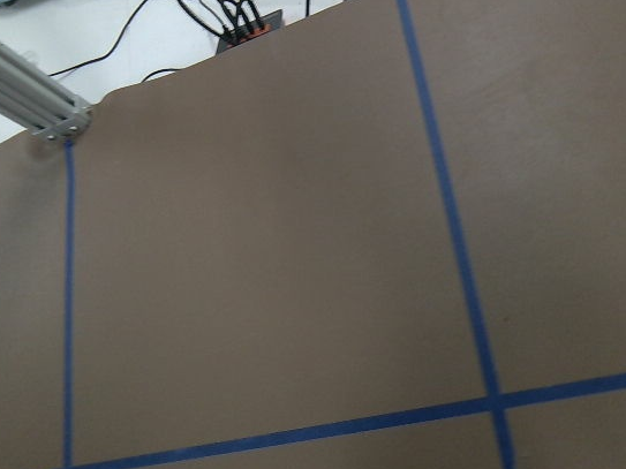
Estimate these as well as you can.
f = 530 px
From the viewpoint of this photo, the point at (36,455) is 51.7 cm away.
From the viewpoint of this photo, the point at (42,31) is 87.4 cm away.
From the viewpoint of this photo, the point at (247,29) is 66.0 cm away.
From the viewpoint of this photo, the point at (144,134) is 58.5 cm away.
From the viewpoint of this photo, the point at (15,281) is 59.0 cm away.
From the viewpoint of this photo, the point at (322,297) is 46.2 cm away.
